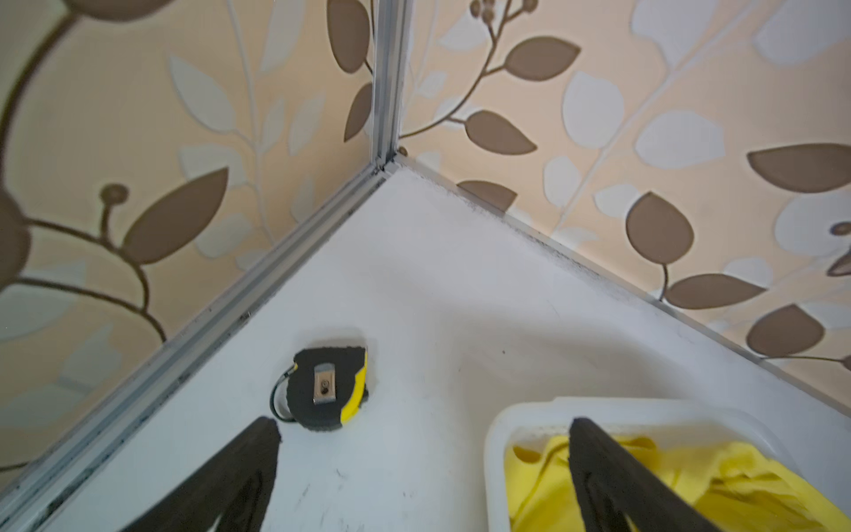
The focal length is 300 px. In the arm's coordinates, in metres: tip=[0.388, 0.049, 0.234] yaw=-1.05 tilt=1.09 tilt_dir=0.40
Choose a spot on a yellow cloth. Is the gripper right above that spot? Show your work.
Yellow cloth: at (737, 486)
Spot straight below the gripper: (367, 470)
Offset right in the picture ≈ 0.270 m
Offset up in the picture ≈ -0.013 m
Picture right, in the arm's axes = (cos(yaw), sin(yaw)) = (cos(-1.05), sin(-1.05)) = (0.498, -0.867)
Picture up, in the arm's axes = (-sin(yaw), cos(yaw)) = (0.867, 0.498)
Move = offset right × picture right + offset up × picture up = 0.270 × (0.498, -0.867) + (-0.013) × (0.867, 0.498) = (0.123, -0.241) m
Goal = tip + move = (0.388, 0.049) + (0.123, -0.241) = (0.511, -0.192) m
Distance to move = √(0.123² + (-0.241)²) = 0.271 m
Lined up (within 0.02 m)? 0.271 ≥ 0.02, so no
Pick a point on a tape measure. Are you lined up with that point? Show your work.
Tape measure: at (326, 394)
Spot straight below the gripper: (367, 470)
Offset right in the picture ≈ -0.045 m
Offset up in the picture ≈ 0.052 m
Picture right, in the arm's axes = (cos(yaw), sin(yaw)) = (cos(-1.05), sin(-1.05)) = (0.498, -0.867)
Picture up, in the arm's axes = (-sin(yaw), cos(yaw)) = (0.867, 0.498)
Move = offset right × picture right + offset up × picture up = -0.045 × (0.498, -0.867) + 0.052 × (0.867, 0.498) = (0.023, 0.065) m
Goal = tip + move = (0.388, 0.049) + (0.023, 0.065) = (0.411, 0.114) m
Distance to move = √(0.023² + 0.065²) = 0.069 m
Lined up (within 0.02 m)? 0.069 ≥ 0.02, so no
